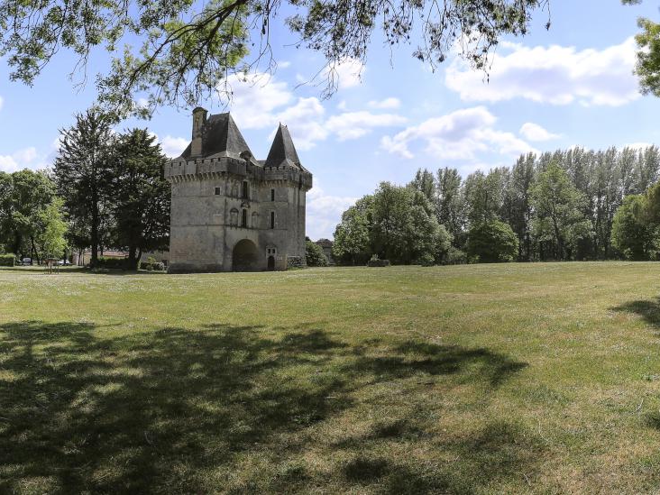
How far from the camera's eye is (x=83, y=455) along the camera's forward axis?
6.00 meters

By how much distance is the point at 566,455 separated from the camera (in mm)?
6016

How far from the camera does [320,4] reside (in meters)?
11.3

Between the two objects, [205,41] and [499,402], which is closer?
[499,402]

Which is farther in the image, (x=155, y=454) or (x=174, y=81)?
(x=174, y=81)

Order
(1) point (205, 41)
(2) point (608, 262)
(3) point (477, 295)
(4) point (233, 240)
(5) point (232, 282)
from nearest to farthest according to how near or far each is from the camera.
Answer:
(1) point (205, 41) → (3) point (477, 295) → (5) point (232, 282) → (2) point (608, 262) → (4) point (233, 240)

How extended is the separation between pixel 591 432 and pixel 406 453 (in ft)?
6.01

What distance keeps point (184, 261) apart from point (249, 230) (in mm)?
4788

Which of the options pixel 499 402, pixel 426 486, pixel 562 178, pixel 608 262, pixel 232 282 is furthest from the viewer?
pixel 562 178

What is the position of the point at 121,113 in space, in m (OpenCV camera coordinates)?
(-4.17, -2.67, 13.35)

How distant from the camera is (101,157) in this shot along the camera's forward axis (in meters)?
51.4

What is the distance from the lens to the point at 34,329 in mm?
12336

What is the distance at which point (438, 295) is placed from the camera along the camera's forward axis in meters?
18.3

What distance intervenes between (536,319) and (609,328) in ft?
4.74

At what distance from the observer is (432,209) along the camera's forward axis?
2543 inches

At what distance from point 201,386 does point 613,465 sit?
463 centimetres

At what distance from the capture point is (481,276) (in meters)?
26.4

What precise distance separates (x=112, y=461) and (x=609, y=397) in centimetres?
525

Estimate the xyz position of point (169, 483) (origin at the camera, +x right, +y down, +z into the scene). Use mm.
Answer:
(-1310, 1905, 5440)

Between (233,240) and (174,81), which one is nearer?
(174,81)

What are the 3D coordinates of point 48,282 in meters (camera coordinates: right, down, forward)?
(-11.31, 1.41, 26.74)

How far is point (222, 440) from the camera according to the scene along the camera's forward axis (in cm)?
641

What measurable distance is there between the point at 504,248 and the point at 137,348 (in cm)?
5528
